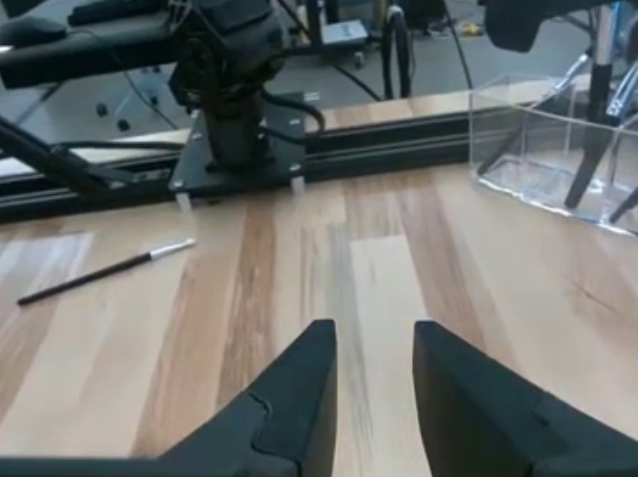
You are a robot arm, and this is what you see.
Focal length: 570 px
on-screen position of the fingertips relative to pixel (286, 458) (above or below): above
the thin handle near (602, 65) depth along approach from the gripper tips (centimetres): 32.5
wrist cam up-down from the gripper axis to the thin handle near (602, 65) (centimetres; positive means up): 3.2
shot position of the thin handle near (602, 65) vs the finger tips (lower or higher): higher
